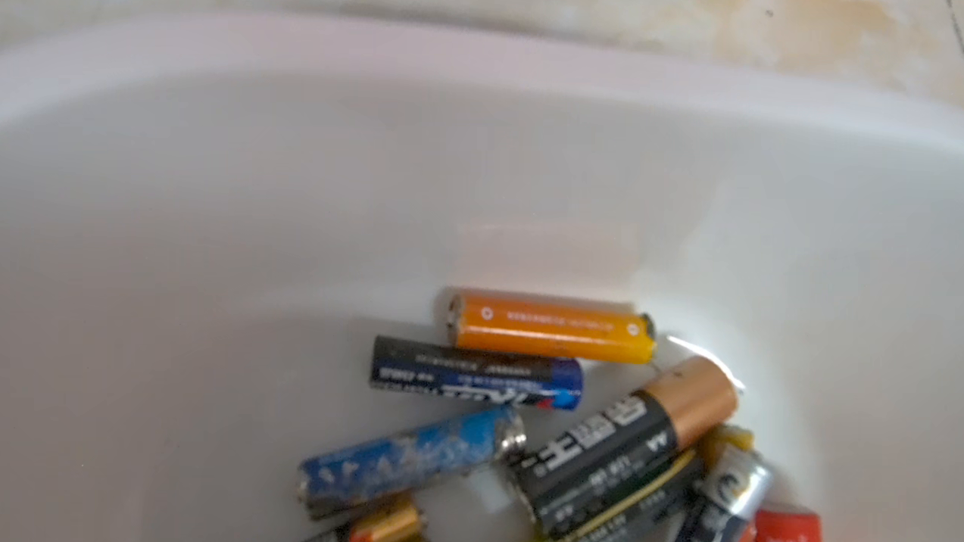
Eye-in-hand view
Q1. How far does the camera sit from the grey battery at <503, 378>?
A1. approximately 10.3 centimetres

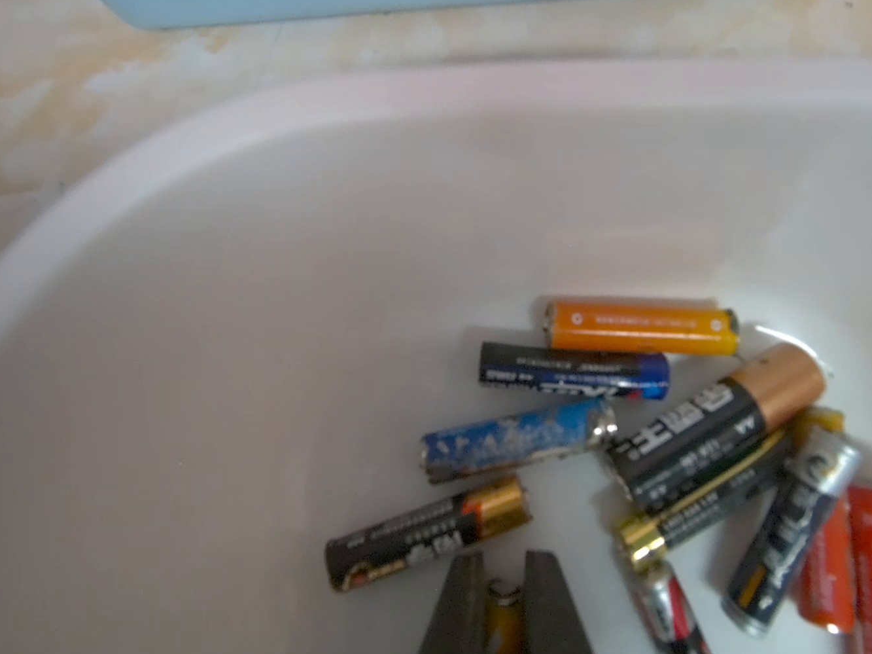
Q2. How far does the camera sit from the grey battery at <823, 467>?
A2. approximately 9.4 centimetres

